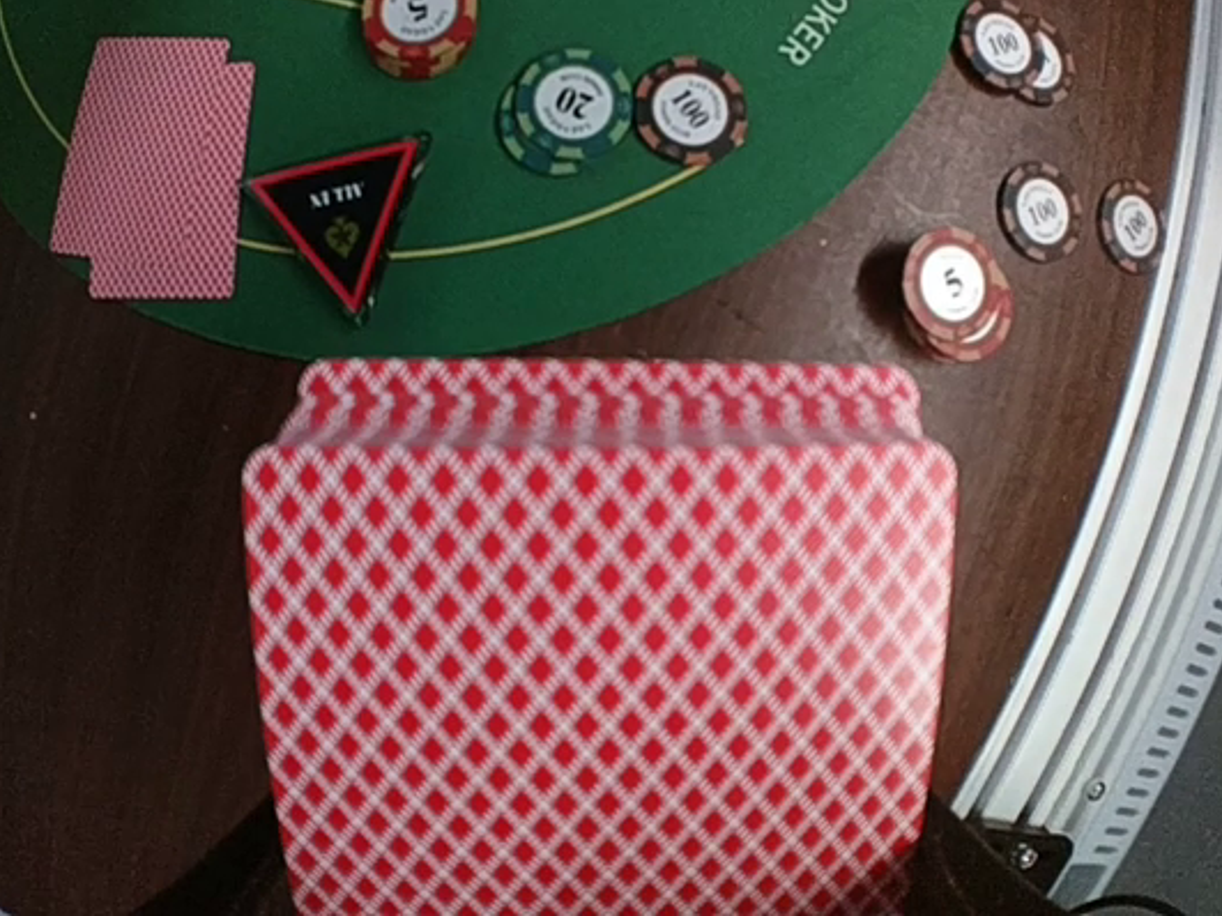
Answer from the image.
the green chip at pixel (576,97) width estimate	1.6 in.
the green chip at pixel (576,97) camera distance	9.8 in.
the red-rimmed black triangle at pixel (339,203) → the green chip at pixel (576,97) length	3.4 in.
